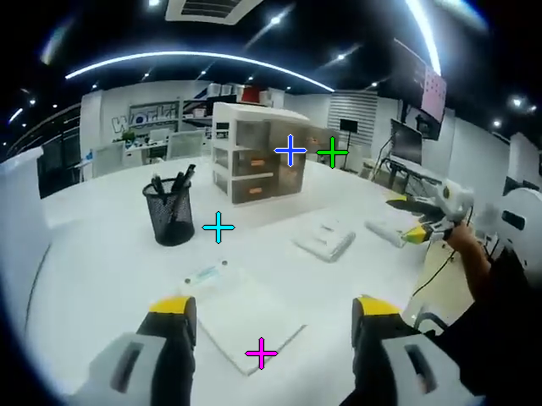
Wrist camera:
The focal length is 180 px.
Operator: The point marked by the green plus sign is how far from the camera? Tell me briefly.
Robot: Maybe 15.2 inches.
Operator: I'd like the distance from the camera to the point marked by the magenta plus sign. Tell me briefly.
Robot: About 5.1 inches.
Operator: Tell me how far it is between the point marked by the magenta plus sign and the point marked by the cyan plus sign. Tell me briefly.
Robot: Somewhere around 10.0 inches.
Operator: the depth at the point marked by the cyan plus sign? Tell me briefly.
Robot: Its depth is about 13.3 inches.
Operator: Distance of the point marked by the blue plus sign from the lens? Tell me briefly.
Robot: It's 12.3 inches away.
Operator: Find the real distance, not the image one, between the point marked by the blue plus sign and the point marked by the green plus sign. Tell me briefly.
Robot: It comes to 5.2 inches.
